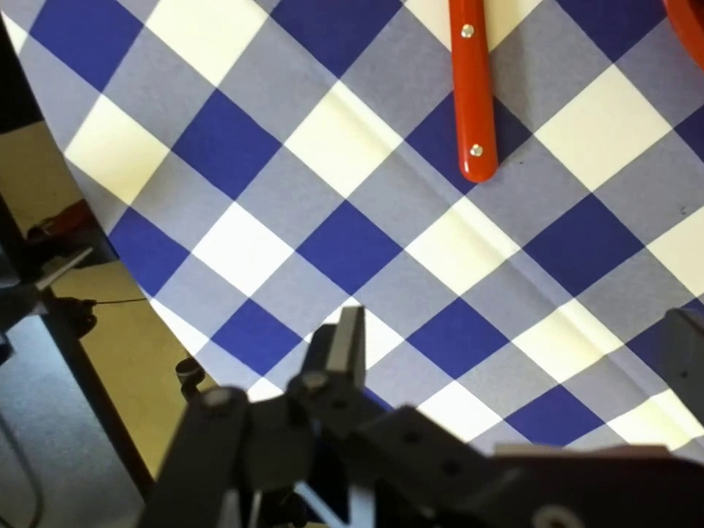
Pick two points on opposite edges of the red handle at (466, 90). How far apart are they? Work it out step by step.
True size ≈ 1.6 cm
Endpoints: (454, 92), (490, 89)
Apparent size = sqrt((490 - 454)^2 + (92 - 89)^2) = 36 px
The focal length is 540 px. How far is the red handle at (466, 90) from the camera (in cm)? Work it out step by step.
Distance from the camera = focal length * true size / apparent size = 540 * 1.6 / 36 = 24.0 cm
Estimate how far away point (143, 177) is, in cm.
28.4
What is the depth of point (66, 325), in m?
0.32
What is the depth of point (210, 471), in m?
0.09
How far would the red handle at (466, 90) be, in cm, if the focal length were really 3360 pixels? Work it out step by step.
Distance from the camera = focal length * true size / apparent size = 3360 * 1.6 / 36 = 149.3 cm
